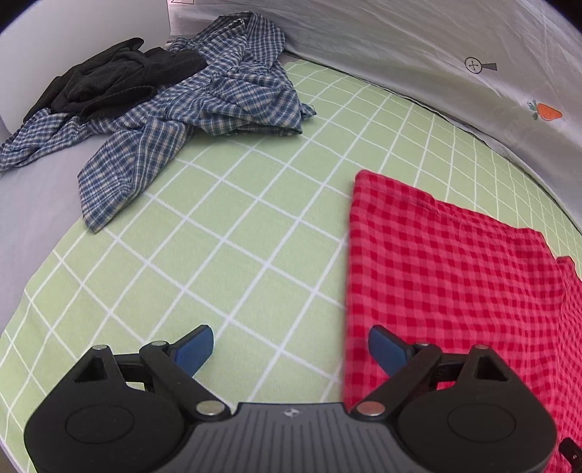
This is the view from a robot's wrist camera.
The black garment seen at (109,80) — depth, in inches?
8.8 inches
How far away from the viewer does the green grid sheet seen at (233,255) sit, in inches?
7.5 inches
How much distance lies between the blue plaid shirt seen at (204,109) and the green grid sheet seen at (233,255), point to point, in inches?
5.9 inches
what's the real distance the spot at (332,131) to the spot at (212,205)
Answer in inches.
6.1 inches
Depth of the blue plaid shirt seen at (204,109) from the viewer, in inches?
8.7 inches
distance camera the spot at (201,240)
Answer in inches.
7.6 inches
How far apart, point to point, are the black garment seen at (109,80) and the spot at (75,216), in inches?
7.4 inches
